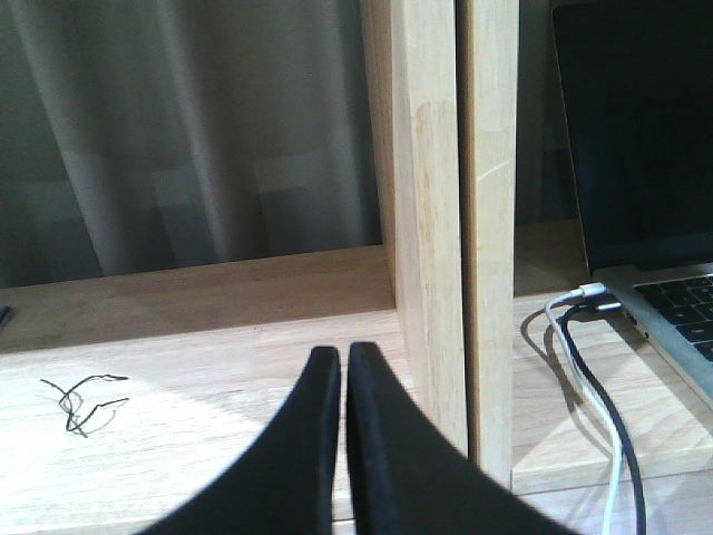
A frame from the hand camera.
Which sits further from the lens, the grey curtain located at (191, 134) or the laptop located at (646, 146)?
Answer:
the grey curtain
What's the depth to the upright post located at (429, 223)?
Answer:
approximately 23.0 cm
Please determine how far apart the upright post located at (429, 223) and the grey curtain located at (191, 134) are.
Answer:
approximately 42.4 cm
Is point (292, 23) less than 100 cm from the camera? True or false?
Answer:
true
